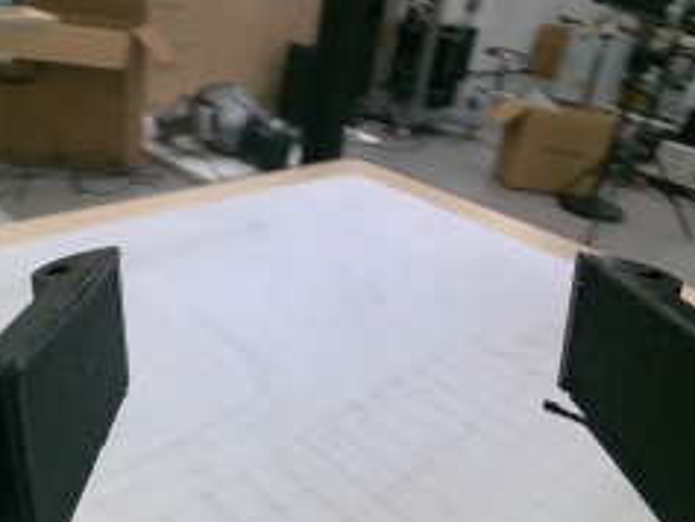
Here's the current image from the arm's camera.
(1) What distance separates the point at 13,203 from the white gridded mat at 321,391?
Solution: 1.93 m or so.
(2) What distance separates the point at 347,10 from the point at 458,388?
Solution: 1.22 m or so.
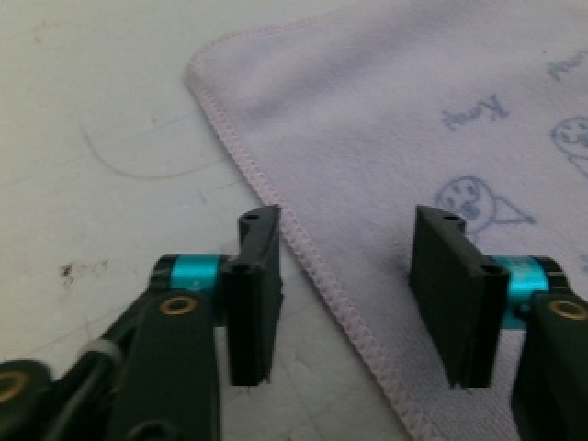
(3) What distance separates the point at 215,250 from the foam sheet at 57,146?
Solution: 0.07 m or so.
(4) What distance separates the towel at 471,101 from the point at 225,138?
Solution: 0.09 m or so.
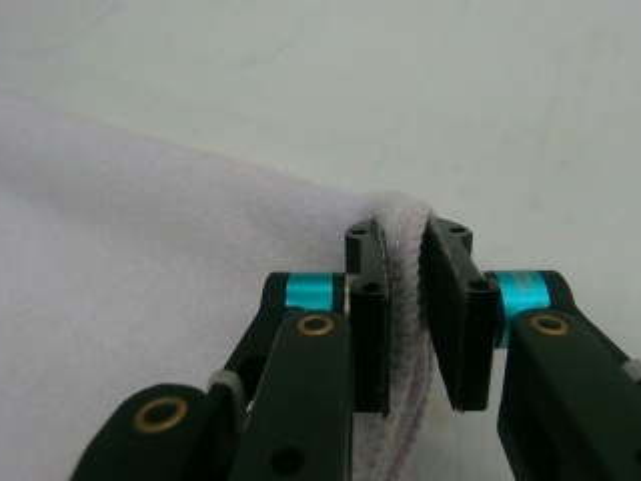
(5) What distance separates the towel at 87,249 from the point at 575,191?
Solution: 0.18 m or so.
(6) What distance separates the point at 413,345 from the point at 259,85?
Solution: 0.15 m or so.
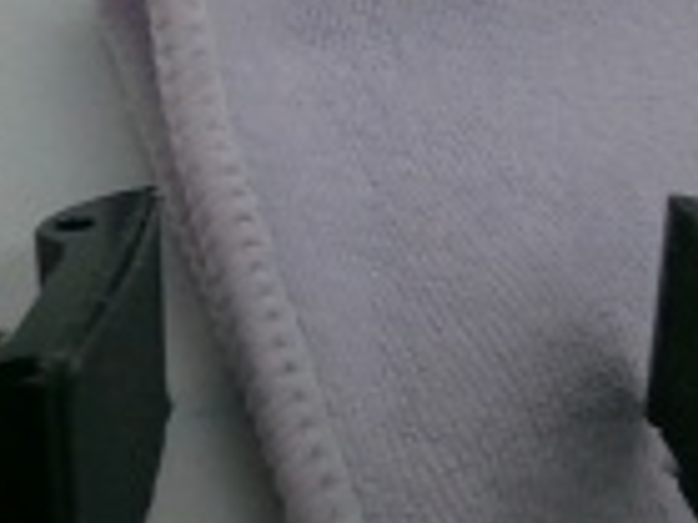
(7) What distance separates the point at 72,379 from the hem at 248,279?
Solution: 0.03 m or so.
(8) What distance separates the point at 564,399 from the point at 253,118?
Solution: 0.04 m or so.
